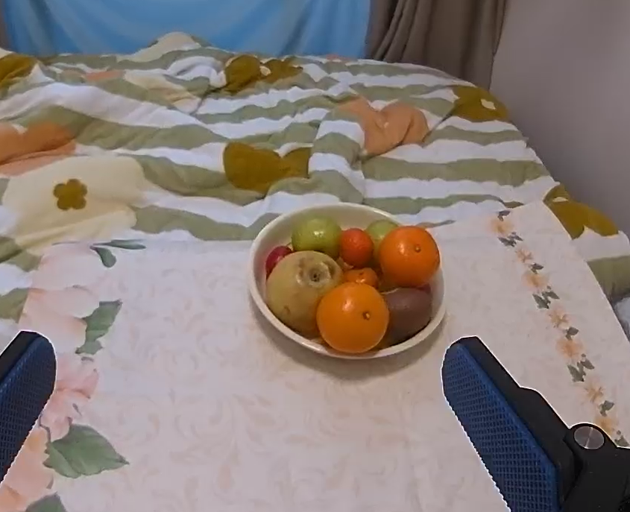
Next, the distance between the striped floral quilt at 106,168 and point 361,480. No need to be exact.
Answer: 0.71 m
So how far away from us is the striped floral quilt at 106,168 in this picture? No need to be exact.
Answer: 0.79 m
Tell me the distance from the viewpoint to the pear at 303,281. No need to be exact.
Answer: 0.39 m
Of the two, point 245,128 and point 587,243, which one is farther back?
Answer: point 245,128
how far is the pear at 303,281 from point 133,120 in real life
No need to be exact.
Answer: 0.75 m
